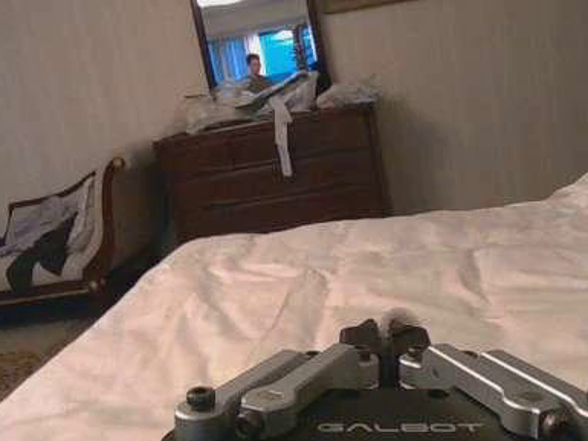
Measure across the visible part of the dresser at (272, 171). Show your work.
Physical span ≈ 117.4 cm
Endpoints: (162, 187), (380, 157)
Span in pixels = √((380 - 162)² + (187 - 157)²) = 220 px
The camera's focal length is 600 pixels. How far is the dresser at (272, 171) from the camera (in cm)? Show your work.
Depth = focal length · physical span / span in pixels = 600 · 117.4 / 220 = 320.2 cm
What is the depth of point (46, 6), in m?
3.54
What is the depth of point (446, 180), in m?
3.62
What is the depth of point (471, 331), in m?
0.88
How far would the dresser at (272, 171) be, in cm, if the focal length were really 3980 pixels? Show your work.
Depth = focal length · physical span / span in pixels = 3980 · 117.4 / 220 = 2123.9 cm
